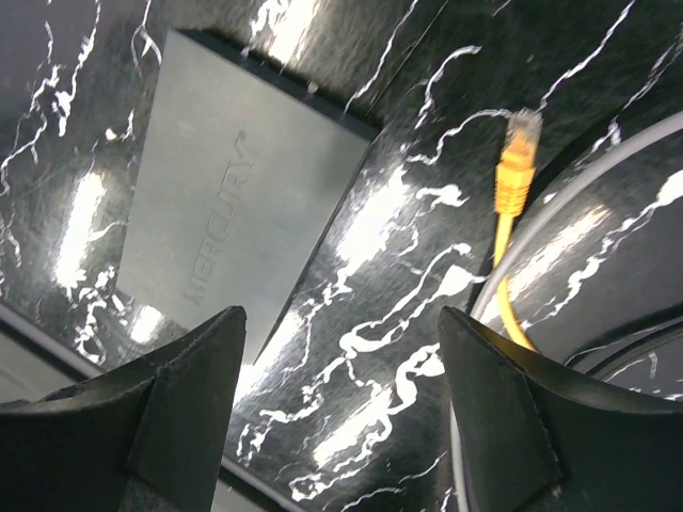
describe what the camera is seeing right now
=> A flat grey box marked MERCURY, a yellow network cable and some grey and black cables lie on a shiny black marble-patterned surface, with two dark gripper fingers at the bottom.
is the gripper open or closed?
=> It's open, with a wide gap between the fingers.
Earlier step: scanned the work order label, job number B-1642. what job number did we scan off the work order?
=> Job number B-1642
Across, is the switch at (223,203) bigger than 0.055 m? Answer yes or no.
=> yes
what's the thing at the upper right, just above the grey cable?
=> It's a yellow network cable with a clear plug on its end.
